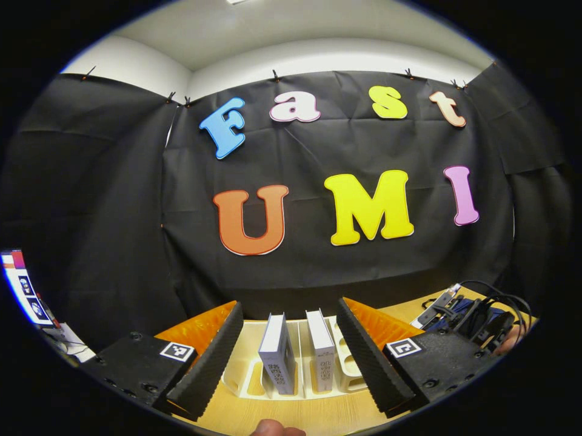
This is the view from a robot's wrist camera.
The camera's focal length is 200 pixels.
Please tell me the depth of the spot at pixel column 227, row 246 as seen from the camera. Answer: 598mm
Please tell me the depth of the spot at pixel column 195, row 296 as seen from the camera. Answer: 632mm
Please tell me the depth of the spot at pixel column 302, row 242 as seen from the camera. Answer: 585mm
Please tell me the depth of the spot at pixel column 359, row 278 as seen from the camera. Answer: 581mm
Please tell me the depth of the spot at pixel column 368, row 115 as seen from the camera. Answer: 573mm
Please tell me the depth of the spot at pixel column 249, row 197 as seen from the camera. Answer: 592mm
